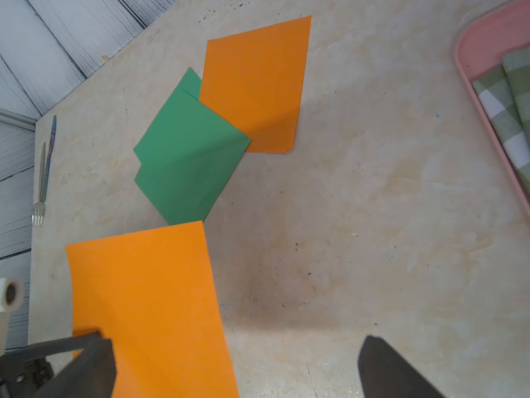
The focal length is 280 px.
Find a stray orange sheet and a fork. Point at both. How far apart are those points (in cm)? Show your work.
Stray orange sheet: pixel (254, 69), depth ≈ 43.7 cm
Fork: pixel (39, 207), depth ≈ 70.2 cm
Difference across the image ≈ 56.8 cm
Depth difference = 70.2 − 43.7 = 26.5 cm
Distance = √(difference across the image² + depth difference²) = √(56.8² + 26.5²) = 62.7 cm
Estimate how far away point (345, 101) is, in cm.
35.7
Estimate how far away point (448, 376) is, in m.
0.266
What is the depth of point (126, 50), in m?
0.622
